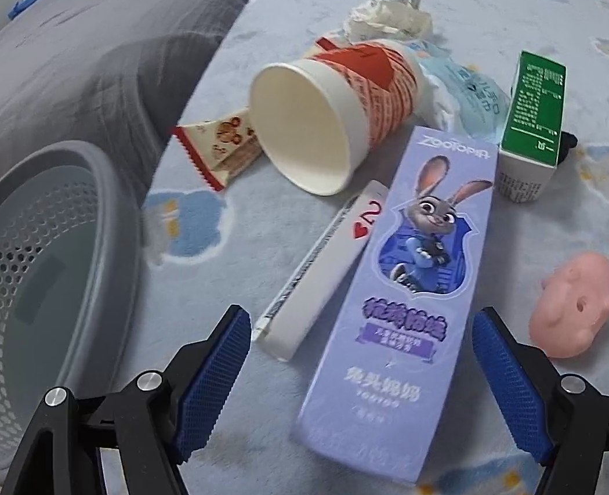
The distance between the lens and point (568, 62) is 22.8 centimetres.
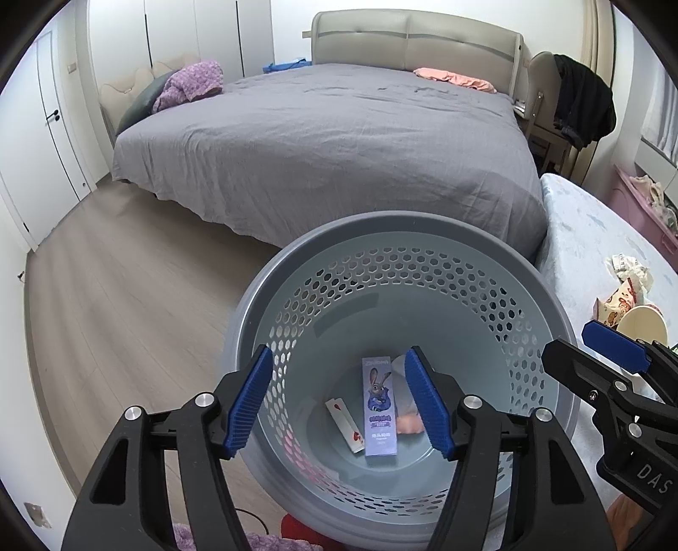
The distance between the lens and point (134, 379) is 55.7 centimetres.
